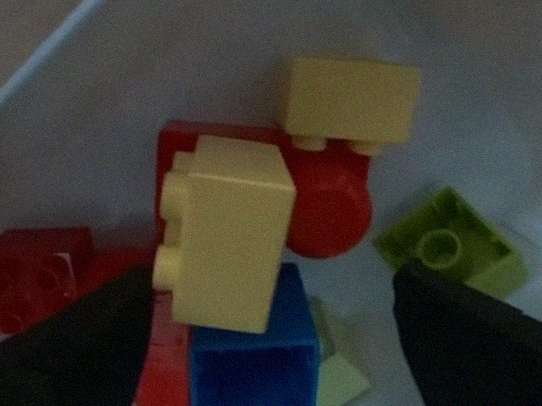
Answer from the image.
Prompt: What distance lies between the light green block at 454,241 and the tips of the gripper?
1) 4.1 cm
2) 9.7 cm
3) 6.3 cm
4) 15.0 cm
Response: 3)

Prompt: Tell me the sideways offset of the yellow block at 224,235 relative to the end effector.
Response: 1.1 cm to the left

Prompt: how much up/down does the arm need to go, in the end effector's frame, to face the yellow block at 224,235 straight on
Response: 1.8 cm up

